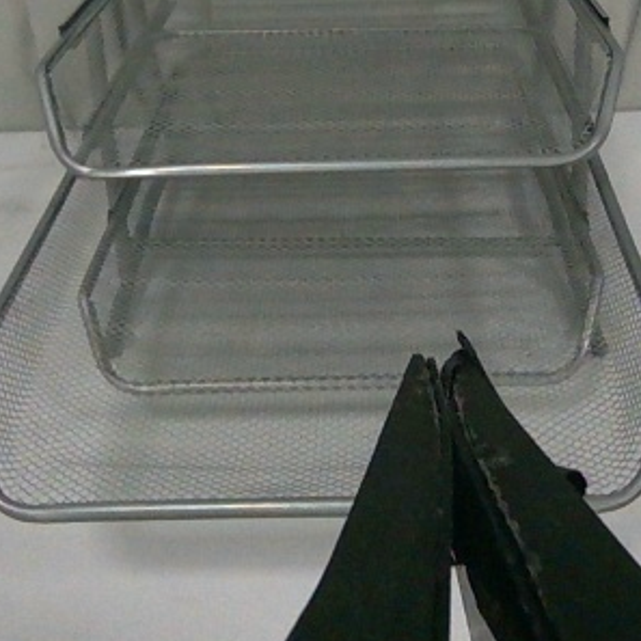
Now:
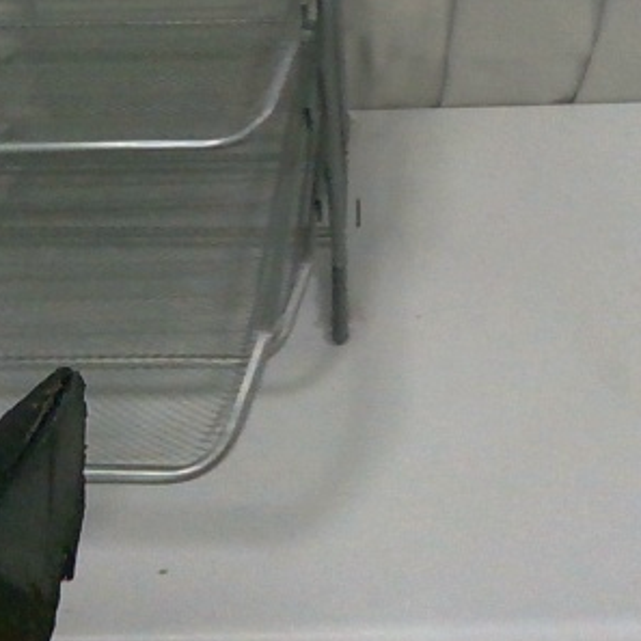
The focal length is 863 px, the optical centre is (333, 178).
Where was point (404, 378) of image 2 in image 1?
hidden
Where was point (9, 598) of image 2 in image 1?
on the gripper
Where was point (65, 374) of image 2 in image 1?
on the gripper
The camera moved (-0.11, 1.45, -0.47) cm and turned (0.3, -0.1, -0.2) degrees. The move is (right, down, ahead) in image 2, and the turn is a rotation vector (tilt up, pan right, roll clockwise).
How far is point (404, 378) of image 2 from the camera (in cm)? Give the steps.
In image 1: hidden, so can't triangulate
Depth ≈ 47.1 cm
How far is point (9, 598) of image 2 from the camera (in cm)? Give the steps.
In image 1: it moves with the camera, so can't triangulate
Depth ≈ 8.0 cm
